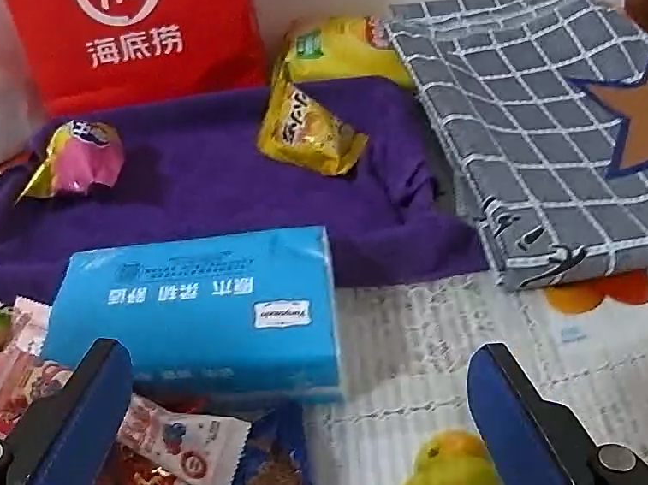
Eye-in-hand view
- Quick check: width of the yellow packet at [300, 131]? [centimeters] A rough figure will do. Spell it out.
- Five centimetres
